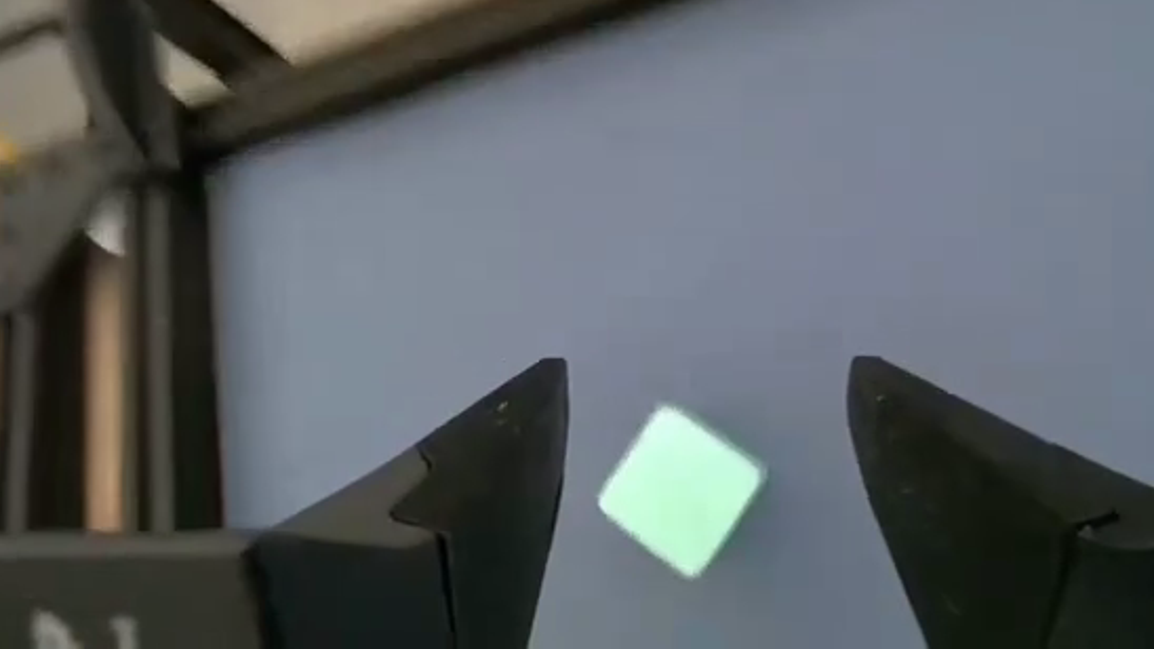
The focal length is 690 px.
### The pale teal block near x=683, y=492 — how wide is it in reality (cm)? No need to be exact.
3

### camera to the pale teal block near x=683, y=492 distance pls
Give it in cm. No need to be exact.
16

